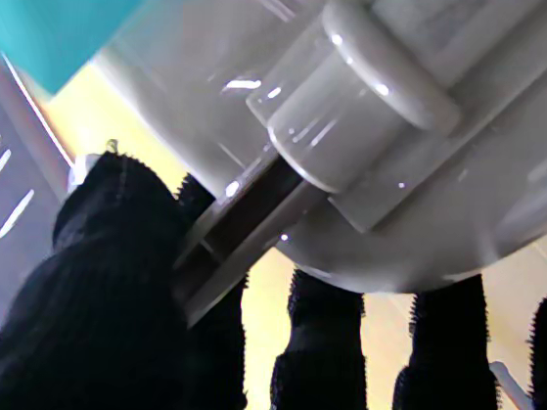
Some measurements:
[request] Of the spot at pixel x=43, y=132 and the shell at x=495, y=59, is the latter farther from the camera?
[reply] no
